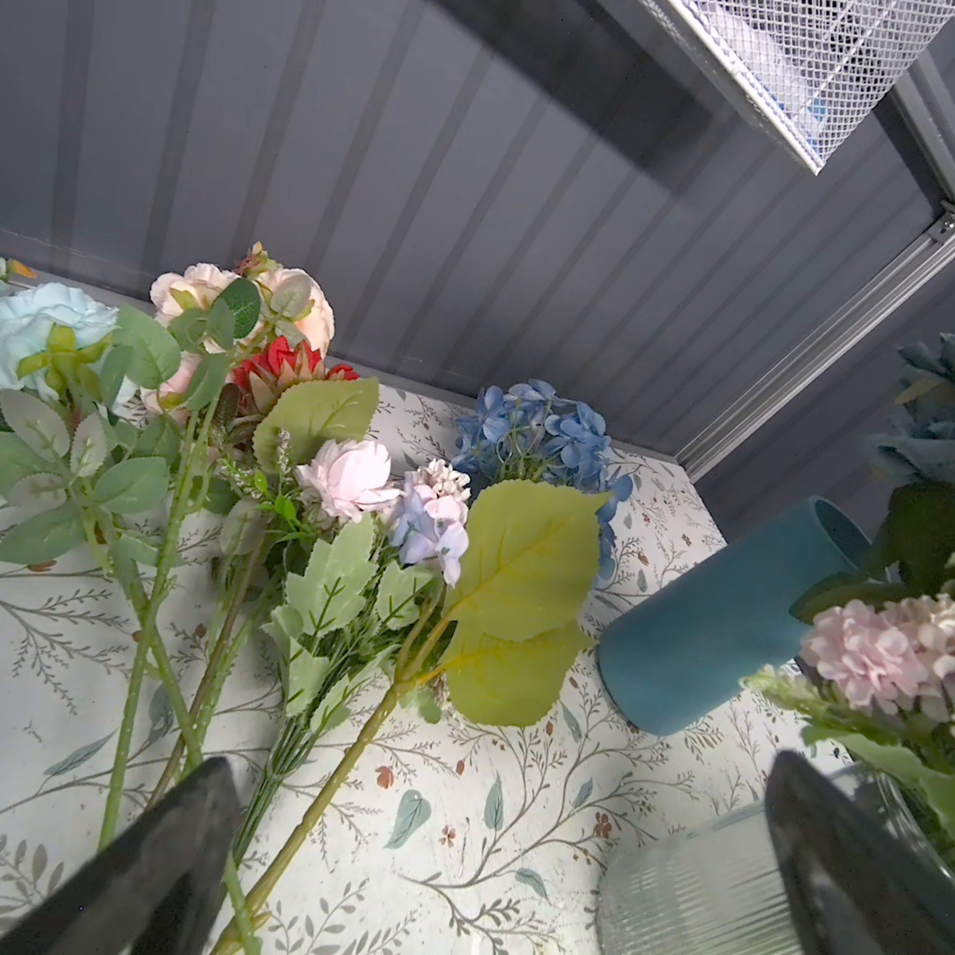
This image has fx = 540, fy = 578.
Q1. Using the camera's axis convention (x right, y down, z forward), give the vector in centimetres that goes from the gripper's fingertips to the teal vase.
A1. 16.0, 3.9, 29.3

Q2. Locate the flowers relative to the gripper fingertips. Express the answer as x, y, z in centimetres on the camera axes x right, y down, z forward.
A2. -8.1, -5.0, 19.9

